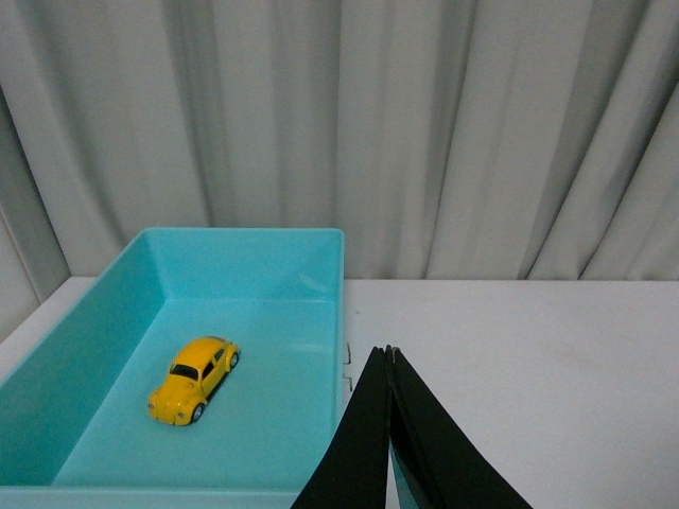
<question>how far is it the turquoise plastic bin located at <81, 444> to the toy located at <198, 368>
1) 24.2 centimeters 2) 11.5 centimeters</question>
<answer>2)</answer>
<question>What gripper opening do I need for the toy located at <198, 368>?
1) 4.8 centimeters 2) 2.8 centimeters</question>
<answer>1)</answer>
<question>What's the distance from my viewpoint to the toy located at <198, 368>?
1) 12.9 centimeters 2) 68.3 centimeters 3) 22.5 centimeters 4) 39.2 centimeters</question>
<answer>4)</answer>
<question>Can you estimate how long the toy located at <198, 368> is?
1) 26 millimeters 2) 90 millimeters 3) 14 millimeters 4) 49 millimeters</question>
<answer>2)</answer>
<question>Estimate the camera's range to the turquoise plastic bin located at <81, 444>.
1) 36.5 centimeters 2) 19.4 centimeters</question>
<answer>1)</answer>
